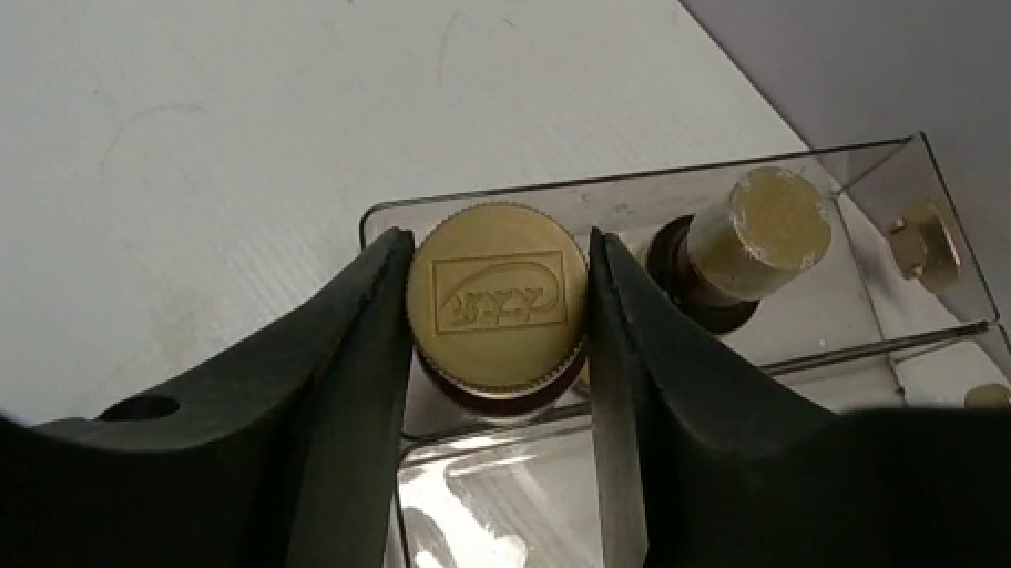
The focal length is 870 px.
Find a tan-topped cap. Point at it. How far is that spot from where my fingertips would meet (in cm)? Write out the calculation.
Where the fingertips would meet: at (502, 254), depth: about 14.9 cm
Tan-topped cap: at (497, 287), depth: about 13.1 cm
Ahead = object depth - fingertip depth = 13.1 - 14.9 = -1.8 cm
Right of the fingertips: about 0.0 cm
Down from the fingertips: about 0.3 cm
Straight-line distance = sqrt(ahead^2 + right^2 + down^2) = sqrt((-1.8)^2 + 0.0^2 + 0.3^2) = 1.8 cm
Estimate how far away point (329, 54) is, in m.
0.376
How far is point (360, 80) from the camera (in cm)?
37.4
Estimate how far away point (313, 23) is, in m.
0.380
